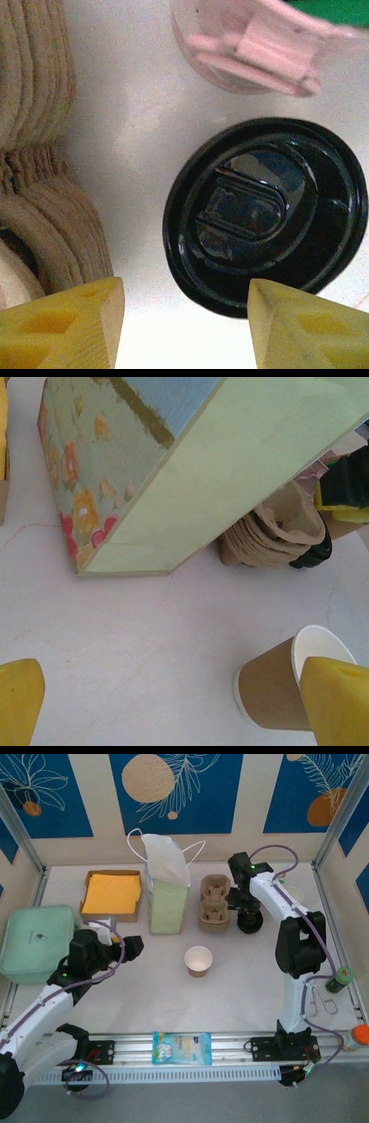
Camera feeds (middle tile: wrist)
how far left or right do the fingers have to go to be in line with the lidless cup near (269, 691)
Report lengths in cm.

right: 8.7 centimetres

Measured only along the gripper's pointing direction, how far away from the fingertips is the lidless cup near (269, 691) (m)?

0.116 metres

